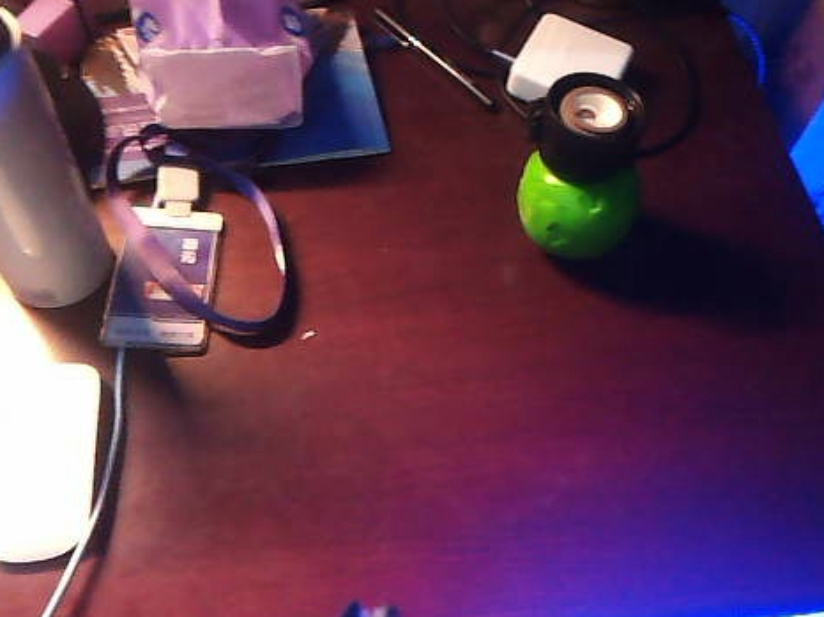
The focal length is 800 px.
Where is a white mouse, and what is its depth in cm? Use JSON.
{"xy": [38, 460], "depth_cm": 43.8}
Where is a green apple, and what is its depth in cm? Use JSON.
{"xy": [579, 204], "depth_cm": 50.2}
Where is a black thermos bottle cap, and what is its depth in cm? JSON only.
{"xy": [593, 124], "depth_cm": 47.8}
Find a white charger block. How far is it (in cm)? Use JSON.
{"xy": [568, 53], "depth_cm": 63.2}
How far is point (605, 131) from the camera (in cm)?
47.3
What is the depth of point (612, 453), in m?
0.483
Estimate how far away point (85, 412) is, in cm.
45.5
